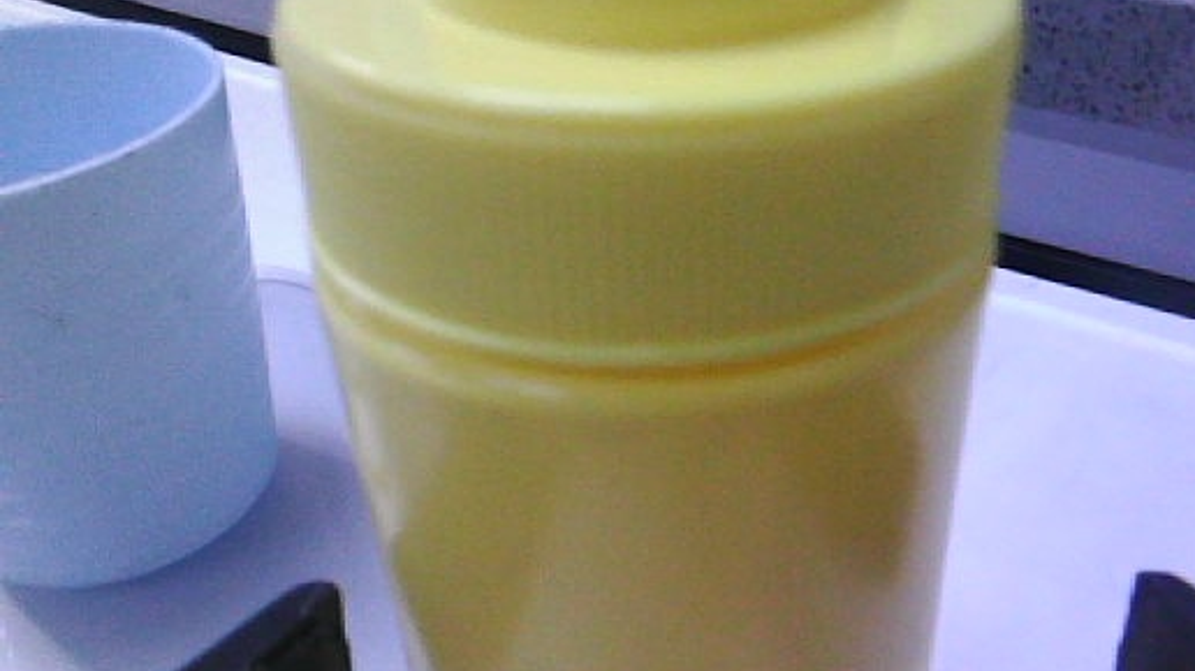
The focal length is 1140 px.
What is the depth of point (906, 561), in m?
0.118
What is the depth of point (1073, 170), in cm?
36.2
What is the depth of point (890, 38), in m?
0.087
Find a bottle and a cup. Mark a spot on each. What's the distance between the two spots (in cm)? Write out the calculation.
Bottle: at (651, 107), depth ≈ 7.7 cm
Cup: at (135, 408), depth ≈ 18.6 cm
Difference in the image plane ≈ 9.5 cm
Depth difference = 18.6 − 7.7 = 10.9 cm
Distance = √(difference in the image plane² + depth difference²) = √(9.5² + 10.9²) = 14.5 cm
